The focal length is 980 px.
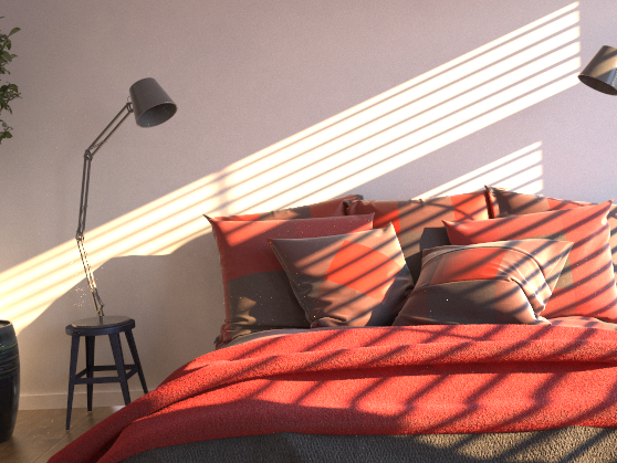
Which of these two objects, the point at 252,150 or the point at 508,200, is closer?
the point at 508,200

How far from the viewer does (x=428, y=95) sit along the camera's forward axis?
15.8ft

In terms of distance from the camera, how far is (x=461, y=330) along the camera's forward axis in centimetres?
323

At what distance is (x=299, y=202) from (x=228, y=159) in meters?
0.41

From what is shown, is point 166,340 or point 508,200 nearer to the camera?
point 508,200

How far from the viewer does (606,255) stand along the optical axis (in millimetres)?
4126

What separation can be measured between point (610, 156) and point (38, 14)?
290 cm

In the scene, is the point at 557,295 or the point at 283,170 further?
the point at 283,170

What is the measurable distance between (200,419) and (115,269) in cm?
238

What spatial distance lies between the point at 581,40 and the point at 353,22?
1090 mm

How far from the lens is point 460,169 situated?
4.82m

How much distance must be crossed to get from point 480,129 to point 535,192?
410mm

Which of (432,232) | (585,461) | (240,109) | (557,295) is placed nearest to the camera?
(585,461)

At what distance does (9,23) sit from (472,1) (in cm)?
229

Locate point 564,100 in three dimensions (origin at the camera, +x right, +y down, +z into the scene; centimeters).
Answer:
(123, -63, 474)

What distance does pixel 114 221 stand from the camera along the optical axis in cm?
502

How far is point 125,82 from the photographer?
4950 mm

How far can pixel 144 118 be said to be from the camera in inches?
173

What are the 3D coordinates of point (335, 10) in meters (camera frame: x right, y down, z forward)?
(0.13, -1.06, 4.82)

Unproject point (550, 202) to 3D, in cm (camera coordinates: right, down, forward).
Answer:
(112, -13, 452)

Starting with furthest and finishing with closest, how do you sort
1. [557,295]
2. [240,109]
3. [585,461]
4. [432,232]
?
[240,109], [432,232], [557,295], [585,461]

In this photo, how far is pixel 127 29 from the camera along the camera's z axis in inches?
194

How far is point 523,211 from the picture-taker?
4486 millimetres
